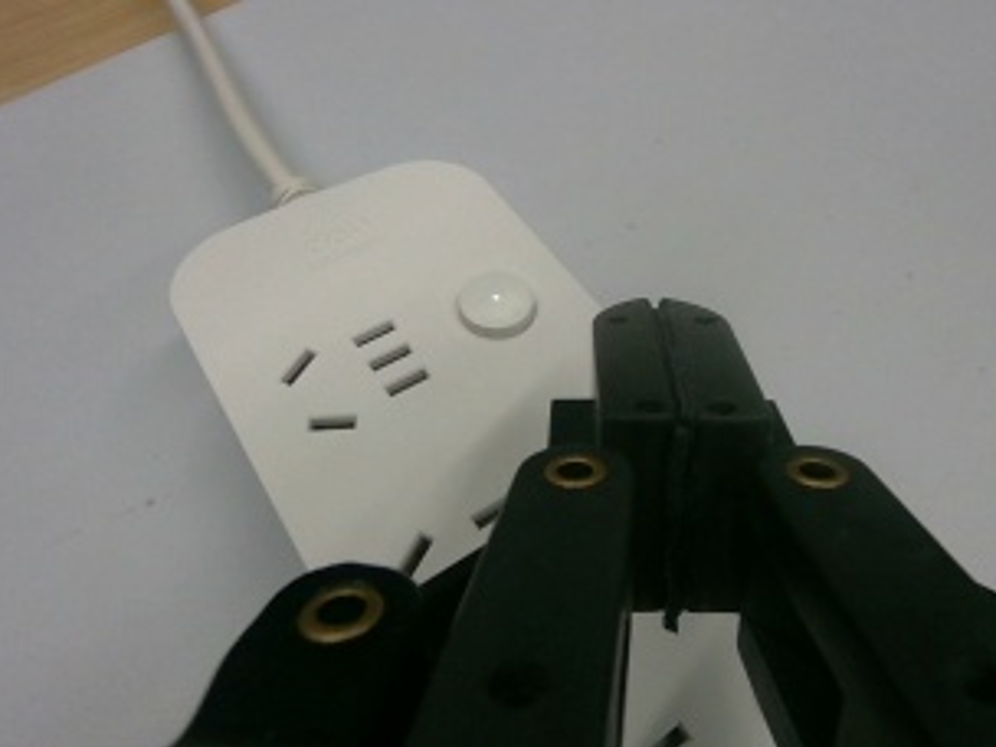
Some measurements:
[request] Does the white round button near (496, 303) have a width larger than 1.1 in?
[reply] Nope.
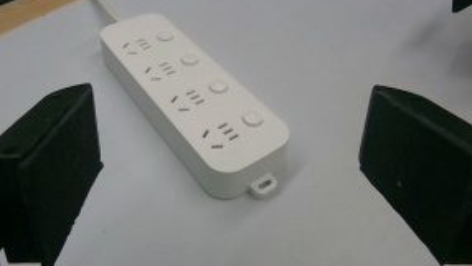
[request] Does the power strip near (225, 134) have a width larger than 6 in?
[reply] Nope.
